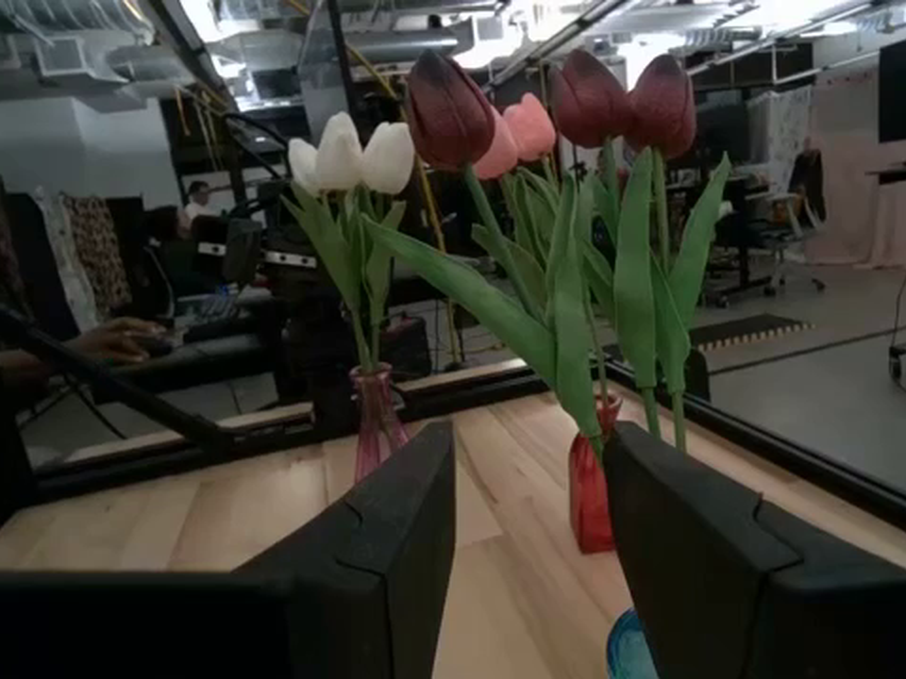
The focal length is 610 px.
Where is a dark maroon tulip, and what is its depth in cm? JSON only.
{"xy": [448, 110], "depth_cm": 22.8}
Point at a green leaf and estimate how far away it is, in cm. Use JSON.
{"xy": [633, 276], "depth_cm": 25.4}
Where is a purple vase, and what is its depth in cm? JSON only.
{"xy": [378, 421], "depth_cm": 41.8}
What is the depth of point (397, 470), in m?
0.082
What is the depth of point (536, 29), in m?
5.251
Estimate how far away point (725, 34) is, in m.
5.319
